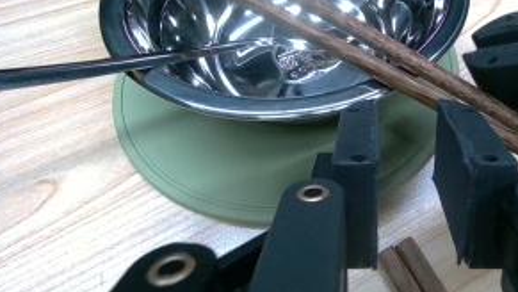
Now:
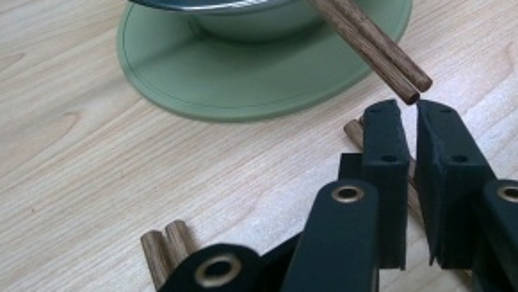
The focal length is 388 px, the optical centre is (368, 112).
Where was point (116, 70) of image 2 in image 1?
[109, 129]
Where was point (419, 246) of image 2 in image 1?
out of view
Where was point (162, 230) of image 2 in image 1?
out of view
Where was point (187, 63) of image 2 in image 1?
[196, 135]
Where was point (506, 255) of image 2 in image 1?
on the gripper
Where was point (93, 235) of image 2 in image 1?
out of view
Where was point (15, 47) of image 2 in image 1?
out of view
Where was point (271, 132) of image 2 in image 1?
hidden
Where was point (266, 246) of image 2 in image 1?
out of view
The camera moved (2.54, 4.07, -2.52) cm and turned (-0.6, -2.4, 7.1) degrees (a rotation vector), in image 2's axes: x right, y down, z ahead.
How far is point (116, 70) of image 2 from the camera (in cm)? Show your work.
Match in image 1: (109, 129)
Lens distortion: small
Without the rotation = (109, 129) rotated by (0.6, 2.4, -7.1) degrees = (136, 155)
Parallax in y = 155 − 70 = 85 px
Pixels from centre = 155 − 112 = 43 px
Depth = (focal length × move down − pixels from centre × move ahead) ÷ parallax = (388 × 4.07 − 43 × (-2.52)) ÷ 85 = (1579.16 − (-108.36)) ÷ 85 = 1687.52 ÷ 85 = 19.9 cm
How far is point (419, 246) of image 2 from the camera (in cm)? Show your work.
Match in image 1: out of view, so can't triangulate
Depth ≈ 13.5 cm
